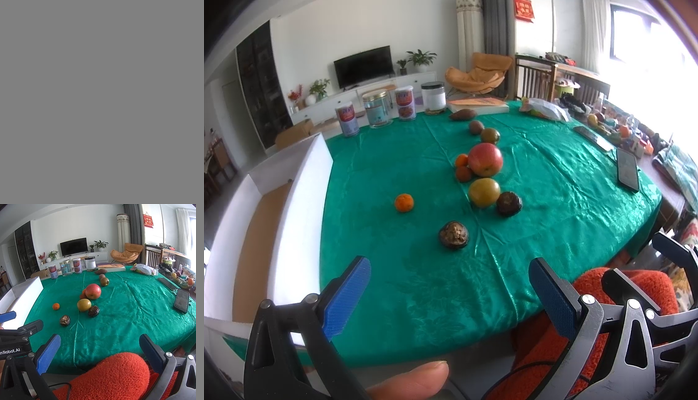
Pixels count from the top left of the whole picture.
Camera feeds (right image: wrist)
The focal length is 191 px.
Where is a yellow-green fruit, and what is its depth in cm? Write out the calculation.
Position in the image: (484, 192)
Edge pixels: (468, 197), (500, 188)
Apparent size = sqrt((500 - 468)**2 + (197 - 188)**2) = 33 px
Physical size ~ 5.2 cm
Distance from the camera = focal length * physical size / apparent size = 191 * 5.2 / 33 = 30.1 cm
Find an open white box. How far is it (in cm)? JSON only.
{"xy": [297, 197], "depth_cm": 23.1}
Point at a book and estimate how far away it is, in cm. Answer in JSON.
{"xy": [477, 106], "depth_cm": 59.9}
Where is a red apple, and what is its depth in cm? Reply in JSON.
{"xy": [485, 159], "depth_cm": 32.6}
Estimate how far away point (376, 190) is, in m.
0.361
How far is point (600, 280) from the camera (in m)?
0.168
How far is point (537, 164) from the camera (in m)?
0.393
